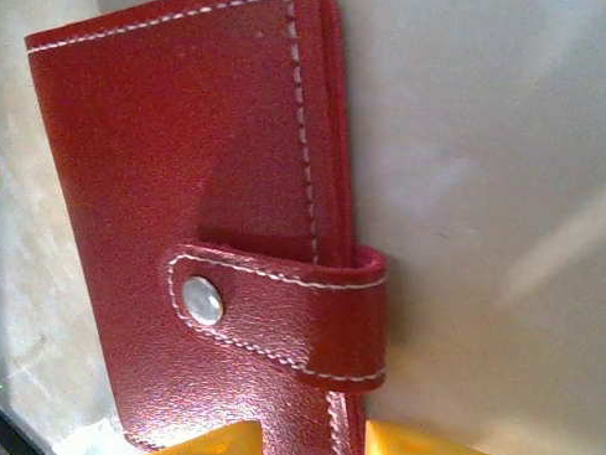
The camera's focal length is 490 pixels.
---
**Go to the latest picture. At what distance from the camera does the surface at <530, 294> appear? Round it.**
7 centimeters

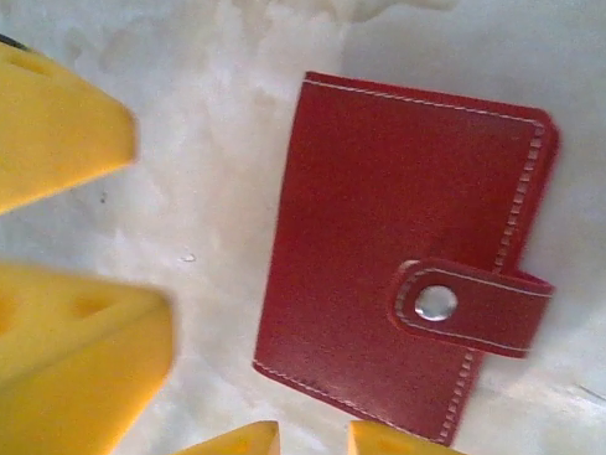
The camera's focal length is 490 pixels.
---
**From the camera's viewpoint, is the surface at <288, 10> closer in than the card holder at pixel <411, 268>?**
No

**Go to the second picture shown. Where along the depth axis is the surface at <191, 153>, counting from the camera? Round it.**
20 centimeters

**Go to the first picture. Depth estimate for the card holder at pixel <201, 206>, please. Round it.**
9 centimeters

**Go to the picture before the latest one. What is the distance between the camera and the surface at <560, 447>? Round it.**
7 centimeters

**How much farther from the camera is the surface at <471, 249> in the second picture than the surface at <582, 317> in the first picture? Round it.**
7 centimeters

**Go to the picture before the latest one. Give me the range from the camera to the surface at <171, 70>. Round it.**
8 centimeters

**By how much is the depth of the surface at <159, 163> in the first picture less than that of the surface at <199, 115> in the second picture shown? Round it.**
10 centimeters

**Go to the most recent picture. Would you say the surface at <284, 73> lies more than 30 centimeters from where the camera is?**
No

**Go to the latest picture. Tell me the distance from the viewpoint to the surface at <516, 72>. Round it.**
14 centimeters

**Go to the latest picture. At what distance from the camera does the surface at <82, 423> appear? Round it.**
6 centimeters

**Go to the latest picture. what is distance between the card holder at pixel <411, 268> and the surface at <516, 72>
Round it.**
6 centimeters

